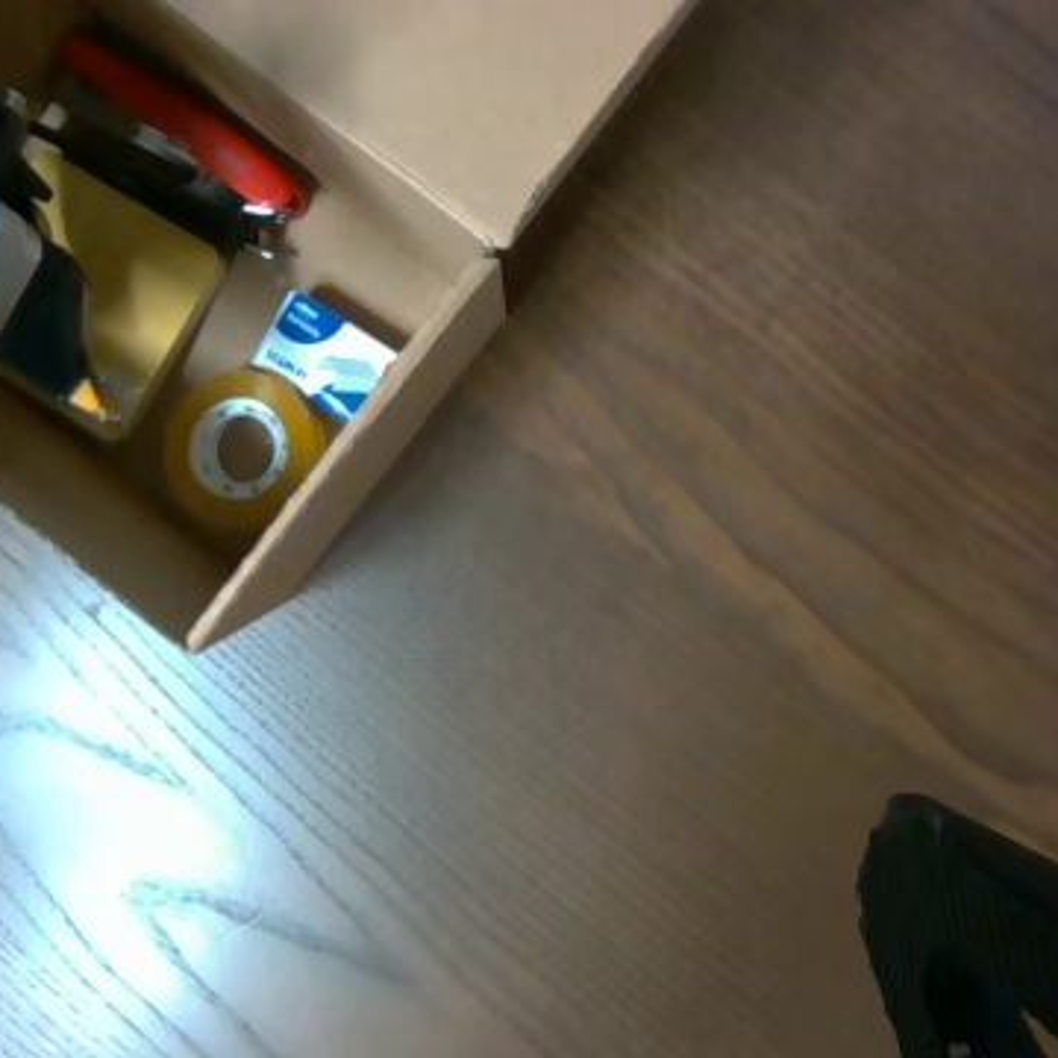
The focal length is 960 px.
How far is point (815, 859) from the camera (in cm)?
33.5
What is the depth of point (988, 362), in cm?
31.7
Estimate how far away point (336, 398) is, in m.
0.329
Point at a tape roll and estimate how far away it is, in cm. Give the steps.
Position in the image: (242, 401)
Edges: (189, 509), (286, 386)
Size in the image = √((286 - 189)² + (509 - 386)²) = 157 px
Actual size ≈ 5.6 cm
Distance = focal length × actual size / size in the image = 960 × 5.6 / 157 = 34.2 cm
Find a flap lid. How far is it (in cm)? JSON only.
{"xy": [471, 86], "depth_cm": 23.5}
